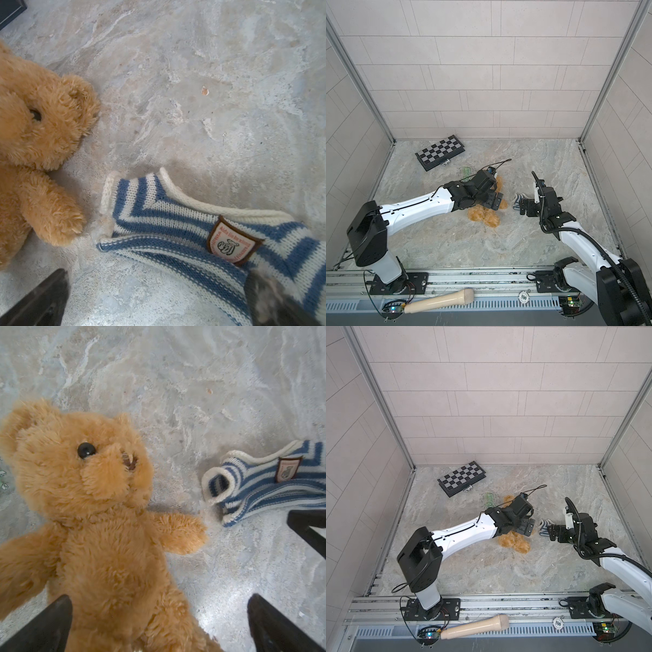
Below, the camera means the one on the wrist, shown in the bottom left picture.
Let me know the depth of the golden-brown teddy bear at (98,541).

5.5 inches

Tell me the sideways distance I'd have to cover to line up with the golden-brown teddy bear at (98,541).

1.8 inches left

